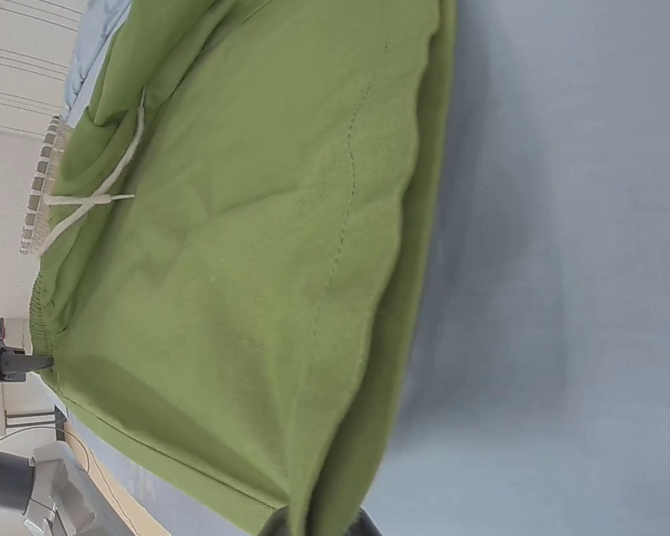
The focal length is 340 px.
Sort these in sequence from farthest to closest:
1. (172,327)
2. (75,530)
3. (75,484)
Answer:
(75,484) > (75,530) > (172,327)

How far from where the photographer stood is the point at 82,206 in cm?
24.0

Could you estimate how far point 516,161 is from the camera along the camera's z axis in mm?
93

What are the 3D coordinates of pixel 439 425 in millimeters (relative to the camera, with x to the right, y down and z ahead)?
(31, 45, 92)

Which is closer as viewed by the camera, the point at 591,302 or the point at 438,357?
the point at 591,302

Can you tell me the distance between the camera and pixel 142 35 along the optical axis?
7.64 inches

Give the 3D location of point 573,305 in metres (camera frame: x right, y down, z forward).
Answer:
(0.060, 0.007, 0.077)

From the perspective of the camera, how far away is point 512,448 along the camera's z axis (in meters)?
0.078

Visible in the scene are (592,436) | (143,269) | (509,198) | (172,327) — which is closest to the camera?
(592,436)

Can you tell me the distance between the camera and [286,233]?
129 mm

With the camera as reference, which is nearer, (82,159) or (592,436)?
(592,436)

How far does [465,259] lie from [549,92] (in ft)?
0.186

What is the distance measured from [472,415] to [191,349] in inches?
4.90

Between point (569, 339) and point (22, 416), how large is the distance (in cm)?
376.7

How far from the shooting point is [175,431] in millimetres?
143

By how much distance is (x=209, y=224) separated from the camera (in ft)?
0.526

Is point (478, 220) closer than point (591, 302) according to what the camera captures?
No

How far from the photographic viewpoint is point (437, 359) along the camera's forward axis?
97mm

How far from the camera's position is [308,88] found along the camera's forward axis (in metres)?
0.142

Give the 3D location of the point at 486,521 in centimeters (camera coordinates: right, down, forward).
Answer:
(4.5, 6.9, 7.6)

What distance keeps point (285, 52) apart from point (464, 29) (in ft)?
0.287

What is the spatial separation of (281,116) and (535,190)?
4.26 inches

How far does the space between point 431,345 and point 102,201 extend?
0.896ft
